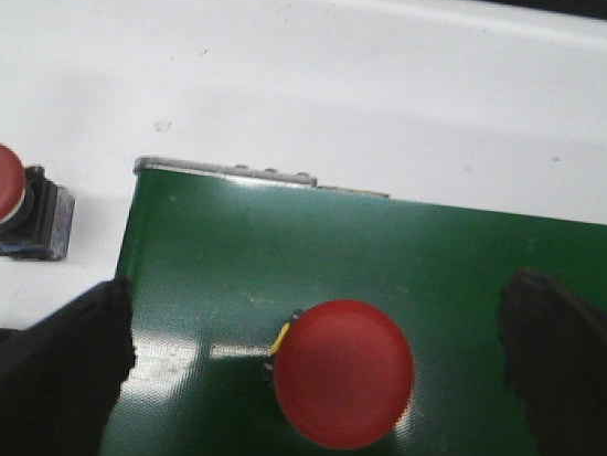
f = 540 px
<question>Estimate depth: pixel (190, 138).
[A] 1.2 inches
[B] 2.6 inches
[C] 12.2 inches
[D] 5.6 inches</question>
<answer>C</answer>
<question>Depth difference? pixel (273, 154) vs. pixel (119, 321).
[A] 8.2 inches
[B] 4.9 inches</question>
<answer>A</answer>
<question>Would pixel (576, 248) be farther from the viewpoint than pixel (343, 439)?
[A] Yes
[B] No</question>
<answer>A</answer>
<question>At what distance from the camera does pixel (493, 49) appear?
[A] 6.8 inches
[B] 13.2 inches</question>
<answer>B</answer>
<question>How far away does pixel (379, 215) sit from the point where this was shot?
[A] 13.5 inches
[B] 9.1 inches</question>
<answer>B</answer>
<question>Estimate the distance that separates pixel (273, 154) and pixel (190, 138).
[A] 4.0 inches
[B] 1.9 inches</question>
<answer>B</answer>
